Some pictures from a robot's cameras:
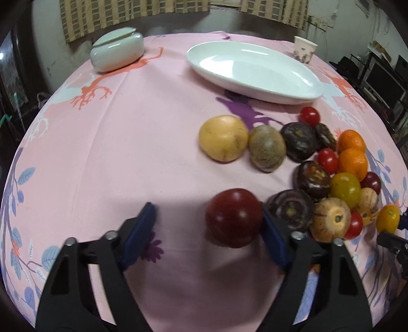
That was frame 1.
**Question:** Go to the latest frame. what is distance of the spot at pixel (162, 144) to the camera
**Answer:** roughly 6.0 inches

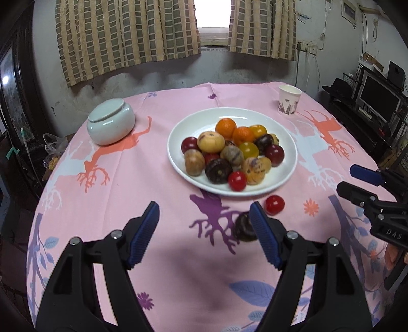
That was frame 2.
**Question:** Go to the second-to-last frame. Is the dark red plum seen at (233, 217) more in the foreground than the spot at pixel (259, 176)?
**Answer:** yes

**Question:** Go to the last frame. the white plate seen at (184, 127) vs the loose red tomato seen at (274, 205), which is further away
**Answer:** the white plate

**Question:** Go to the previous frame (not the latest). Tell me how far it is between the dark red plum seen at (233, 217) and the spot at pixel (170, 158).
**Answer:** roughly 3.3 inches

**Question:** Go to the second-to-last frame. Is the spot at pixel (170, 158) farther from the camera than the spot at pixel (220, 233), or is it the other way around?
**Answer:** the spot at pixel (170, 158)

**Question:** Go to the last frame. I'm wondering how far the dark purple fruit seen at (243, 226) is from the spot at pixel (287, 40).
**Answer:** roughly 41.4 inches

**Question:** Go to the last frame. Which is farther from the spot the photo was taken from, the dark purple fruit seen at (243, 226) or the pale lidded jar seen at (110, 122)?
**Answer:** the pale lidded jar

